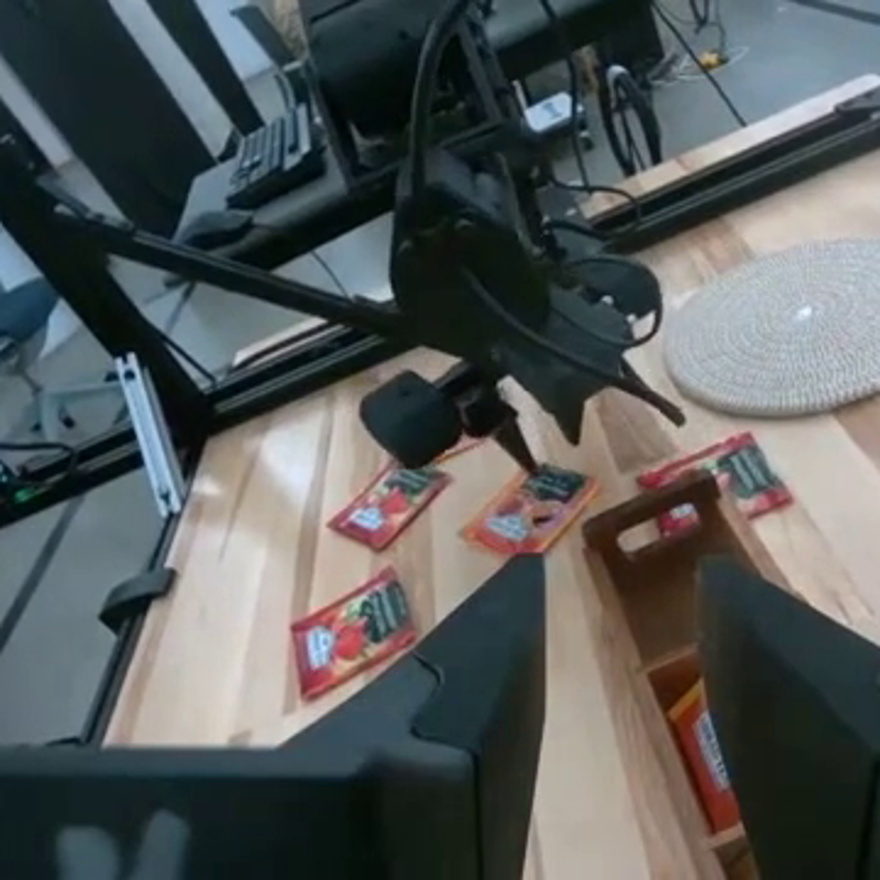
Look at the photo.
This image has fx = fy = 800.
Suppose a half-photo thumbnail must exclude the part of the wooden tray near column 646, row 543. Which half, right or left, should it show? left
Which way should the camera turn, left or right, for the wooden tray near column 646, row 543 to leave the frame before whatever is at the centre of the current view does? left
